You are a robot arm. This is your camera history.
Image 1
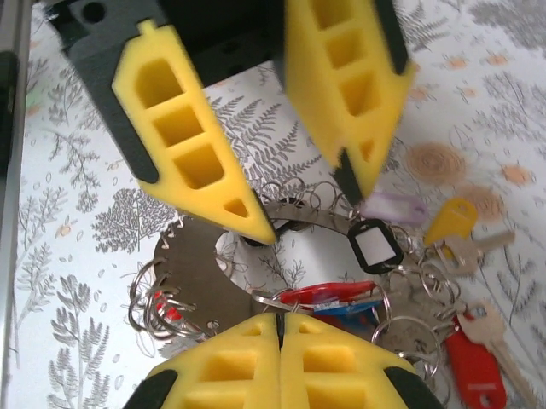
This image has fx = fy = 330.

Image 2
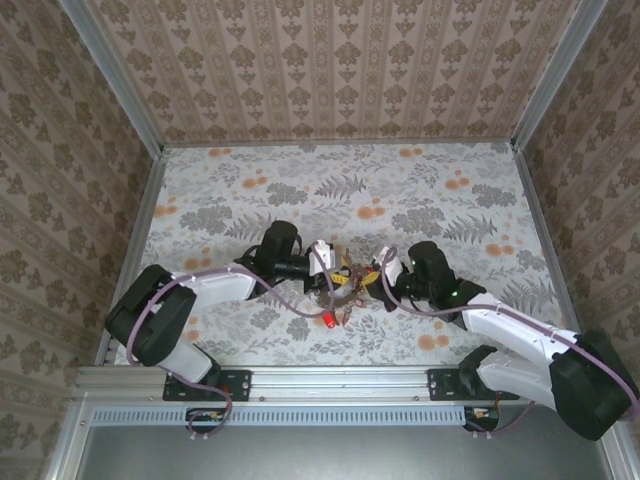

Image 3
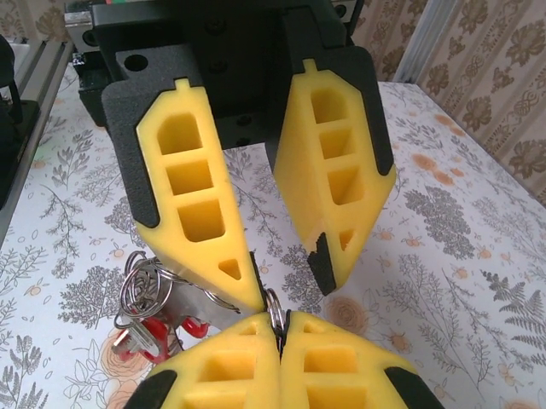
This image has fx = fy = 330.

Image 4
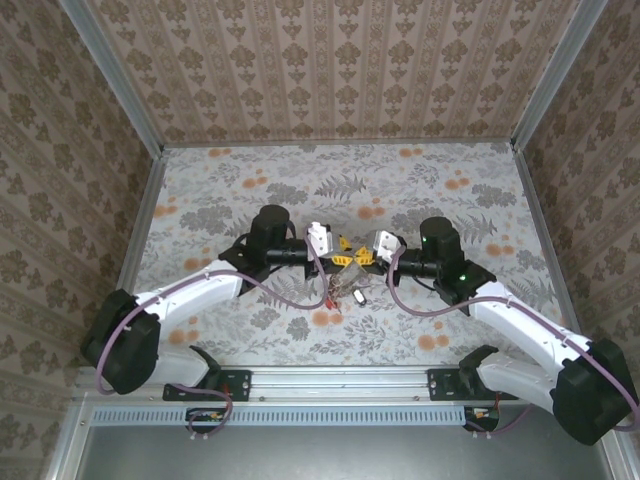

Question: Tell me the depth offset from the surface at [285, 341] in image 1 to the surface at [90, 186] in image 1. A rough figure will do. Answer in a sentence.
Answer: The gap is 195 mm.

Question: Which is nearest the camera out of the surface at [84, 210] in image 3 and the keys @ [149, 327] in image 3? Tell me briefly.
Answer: The keys @ [149, 327] in image 3.

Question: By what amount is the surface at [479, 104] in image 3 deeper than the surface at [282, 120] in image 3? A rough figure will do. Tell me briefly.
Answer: Roughly 544 mm.

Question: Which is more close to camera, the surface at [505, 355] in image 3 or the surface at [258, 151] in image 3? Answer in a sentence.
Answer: The surface at [505, 355] in image 3 is in front.

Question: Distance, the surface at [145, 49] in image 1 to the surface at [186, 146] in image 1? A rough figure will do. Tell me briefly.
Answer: ~25 mm

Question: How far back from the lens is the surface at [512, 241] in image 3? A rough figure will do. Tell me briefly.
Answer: Looks like 441 mm.

